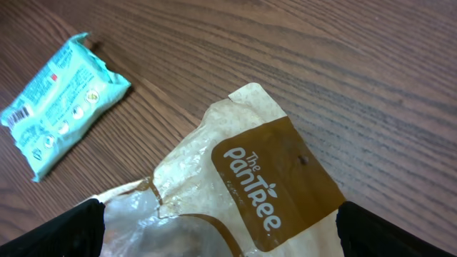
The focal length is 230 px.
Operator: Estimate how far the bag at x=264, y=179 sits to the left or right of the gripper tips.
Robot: Right by 2.2cm.
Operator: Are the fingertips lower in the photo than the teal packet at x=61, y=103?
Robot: Yes.
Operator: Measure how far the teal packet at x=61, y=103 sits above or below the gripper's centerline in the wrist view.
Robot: Up by 0.6cm.
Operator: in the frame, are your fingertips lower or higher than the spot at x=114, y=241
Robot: Higher.
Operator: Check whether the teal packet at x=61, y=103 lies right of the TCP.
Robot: No.
